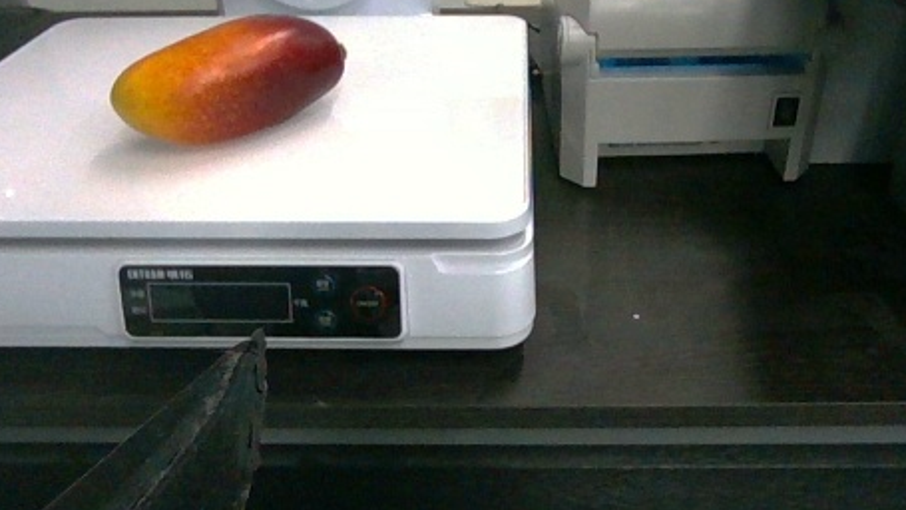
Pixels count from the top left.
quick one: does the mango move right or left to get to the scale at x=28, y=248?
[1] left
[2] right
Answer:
1
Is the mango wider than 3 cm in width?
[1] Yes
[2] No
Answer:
1
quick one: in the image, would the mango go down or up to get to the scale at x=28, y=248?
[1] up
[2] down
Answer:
2
